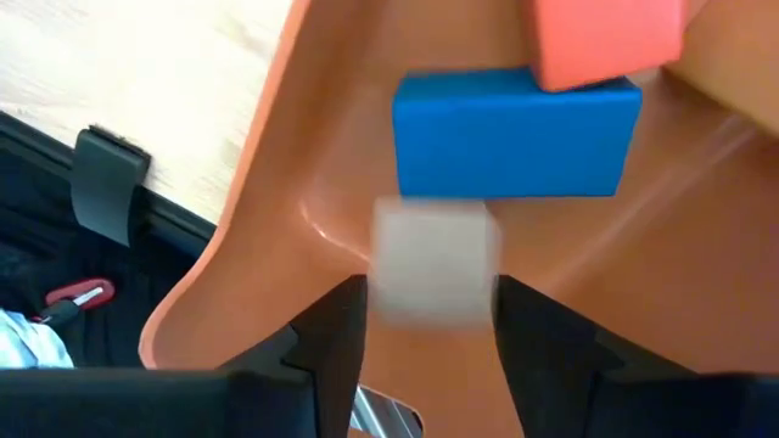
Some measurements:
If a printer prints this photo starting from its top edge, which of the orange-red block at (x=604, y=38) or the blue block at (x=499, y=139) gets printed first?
The orange-red block.
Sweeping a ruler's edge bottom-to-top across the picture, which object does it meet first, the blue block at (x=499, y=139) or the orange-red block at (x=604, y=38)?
The blue block.
